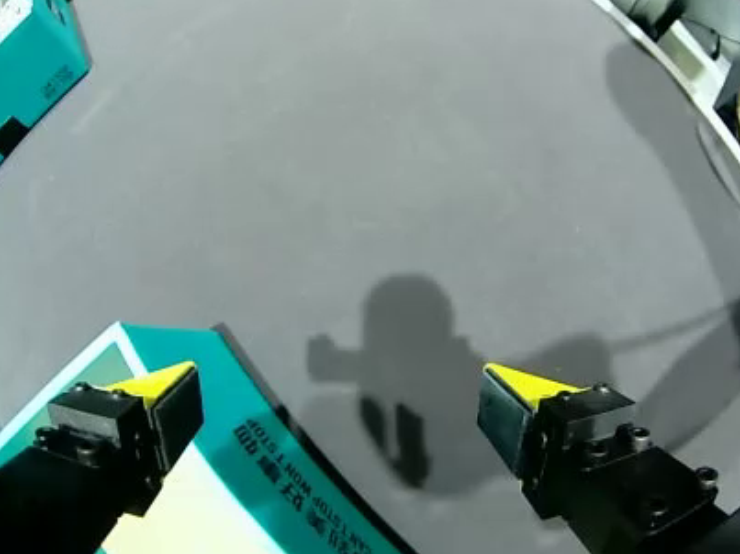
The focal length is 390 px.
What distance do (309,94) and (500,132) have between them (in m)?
0.190

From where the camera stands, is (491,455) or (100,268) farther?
(100,268)

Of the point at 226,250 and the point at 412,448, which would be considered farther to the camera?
the point at 226,250

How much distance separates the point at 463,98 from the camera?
344 millimetres

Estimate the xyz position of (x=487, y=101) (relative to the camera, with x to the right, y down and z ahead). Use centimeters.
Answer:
(11.8, -17.0, 34.4)

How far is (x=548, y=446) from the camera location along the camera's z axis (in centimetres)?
7.9

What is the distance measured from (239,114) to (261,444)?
300 mm

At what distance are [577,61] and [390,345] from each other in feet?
1.236

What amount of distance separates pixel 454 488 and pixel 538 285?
19.0cm

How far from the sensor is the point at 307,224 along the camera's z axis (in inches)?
12.93

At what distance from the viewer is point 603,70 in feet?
1.151

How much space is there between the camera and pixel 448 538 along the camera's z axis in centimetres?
28.6

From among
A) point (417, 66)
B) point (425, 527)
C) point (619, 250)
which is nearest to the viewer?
point (425, 527)

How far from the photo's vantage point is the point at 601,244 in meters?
0.321

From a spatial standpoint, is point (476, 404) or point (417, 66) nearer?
point (476, 404)

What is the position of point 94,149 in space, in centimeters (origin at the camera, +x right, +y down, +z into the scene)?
(-31.6, -13.7, 34.6)

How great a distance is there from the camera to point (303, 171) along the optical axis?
33.6 cm

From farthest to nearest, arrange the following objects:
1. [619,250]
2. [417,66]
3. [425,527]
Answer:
1. [417,66]
2. [619,250]
3. [425,527]

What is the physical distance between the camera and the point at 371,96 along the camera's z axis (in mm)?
346

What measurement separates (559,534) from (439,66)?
48.4 centimetres

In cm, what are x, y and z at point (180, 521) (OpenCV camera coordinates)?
(-17.4, 24.0, 28.4)

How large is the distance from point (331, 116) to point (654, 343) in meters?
0.390

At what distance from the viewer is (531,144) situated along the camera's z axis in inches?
13.24
